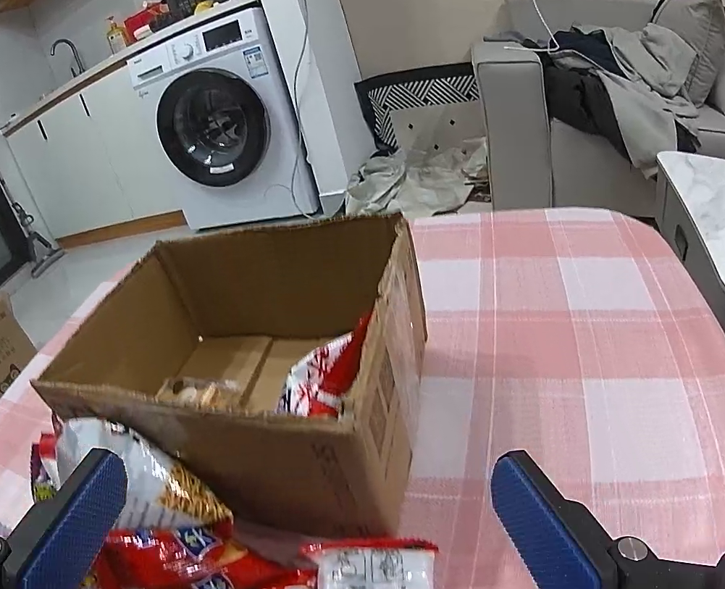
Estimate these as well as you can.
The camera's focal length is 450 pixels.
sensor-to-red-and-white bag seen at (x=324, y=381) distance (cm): 21
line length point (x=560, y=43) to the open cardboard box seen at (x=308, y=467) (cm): 200
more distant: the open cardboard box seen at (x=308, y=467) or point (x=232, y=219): point (x=232, y=219)
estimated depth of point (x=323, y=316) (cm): 34
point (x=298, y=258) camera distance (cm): 31
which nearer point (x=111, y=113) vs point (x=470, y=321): point (x=470, y=321)
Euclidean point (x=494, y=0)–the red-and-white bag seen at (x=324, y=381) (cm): 264
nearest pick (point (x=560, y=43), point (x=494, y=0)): point (x=560, y=43)
